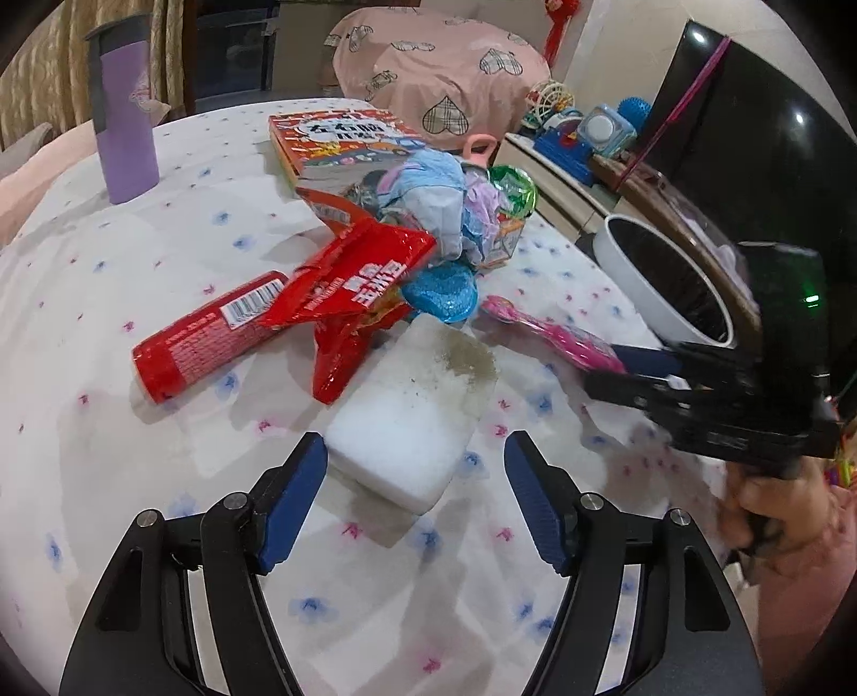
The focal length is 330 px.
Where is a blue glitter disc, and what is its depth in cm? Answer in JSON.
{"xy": [441, 292], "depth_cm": 18.6}
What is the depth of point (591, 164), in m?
0.871
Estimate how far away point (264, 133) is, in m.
0.320
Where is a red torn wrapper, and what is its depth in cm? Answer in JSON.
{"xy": [348, 289], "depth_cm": 12.6}
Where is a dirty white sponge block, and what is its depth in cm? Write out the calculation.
Pixel: (412, 412)
Edge pixels: (367, 376), (468, 443)
Span in pixels = sqrt((468 - 367)^2 + (443 - 376)^2) = 121 px
Physical span ≈ 4.8 cm
Depth = focal length * physical span / span in pixels = 330 * 4.8 / 121 = 13.1 cm
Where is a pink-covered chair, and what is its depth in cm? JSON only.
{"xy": [444, 70], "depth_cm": 104.8}
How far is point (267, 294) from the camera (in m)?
0.149
